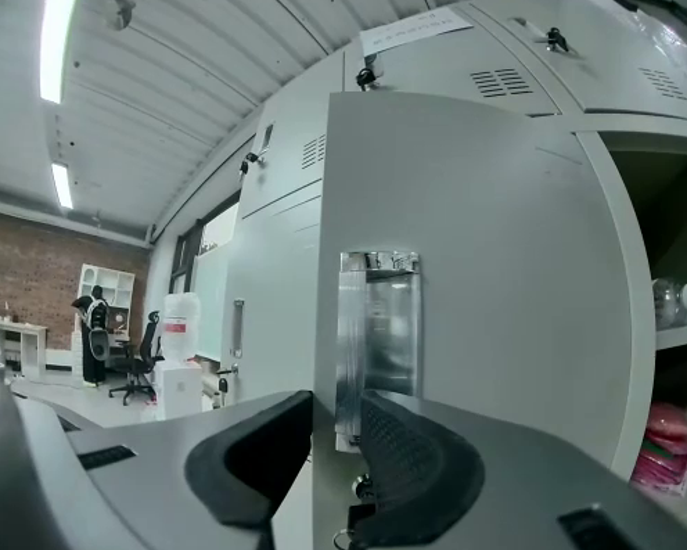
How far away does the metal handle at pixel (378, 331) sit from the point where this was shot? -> 11.0 centimeters.
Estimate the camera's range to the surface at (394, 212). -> 12.3 centimeters.
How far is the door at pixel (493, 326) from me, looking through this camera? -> 10.8 centimeters.
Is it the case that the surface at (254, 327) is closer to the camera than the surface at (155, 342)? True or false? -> True.
